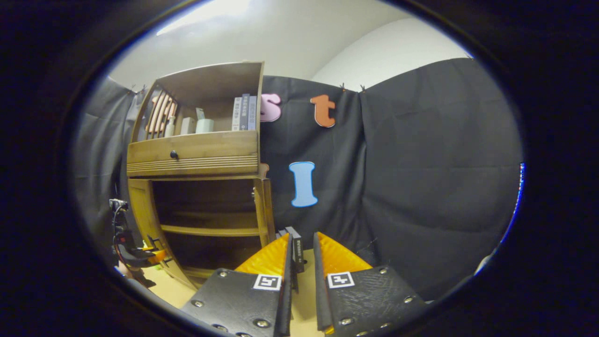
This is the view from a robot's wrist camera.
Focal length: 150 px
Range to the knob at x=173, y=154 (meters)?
The knob at x=173, y=154 sits about 0.354 meters away.
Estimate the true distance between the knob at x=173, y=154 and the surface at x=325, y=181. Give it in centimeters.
84.2 centimeters
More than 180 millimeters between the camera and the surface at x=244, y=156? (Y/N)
Y.
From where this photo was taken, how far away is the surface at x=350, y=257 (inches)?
The camera is 3.6 inches from the surface at x=350, y=257.
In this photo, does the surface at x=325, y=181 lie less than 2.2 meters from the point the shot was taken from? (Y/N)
Y.
